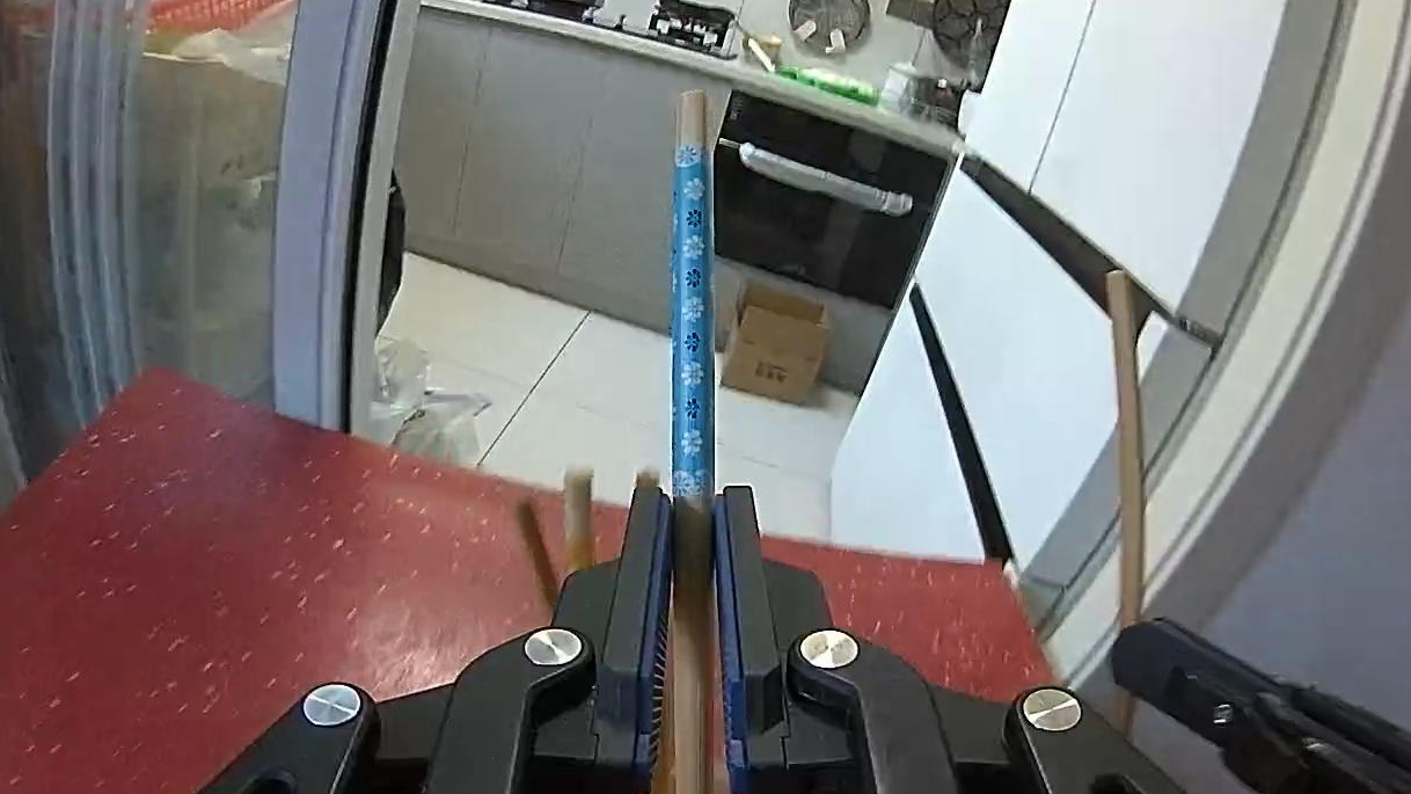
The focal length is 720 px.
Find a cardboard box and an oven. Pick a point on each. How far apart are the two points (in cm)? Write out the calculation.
Cardboard box: at (774, 350), depth: about 183.2 cm
Oven: at (825, 204), depth: about 184.4 cm
Difference in the image plane: about 40.7 cm
Depth difference = 184.4 - 183.2 = 1.2 cm
Distance = sqrt(difference in the image plane^2 + depth difference^2) = sqrt(40.7^2 + 1.2^2) = 40.7 cm
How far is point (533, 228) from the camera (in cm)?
200.5
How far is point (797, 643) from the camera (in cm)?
8.0
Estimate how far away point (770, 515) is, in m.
1.463
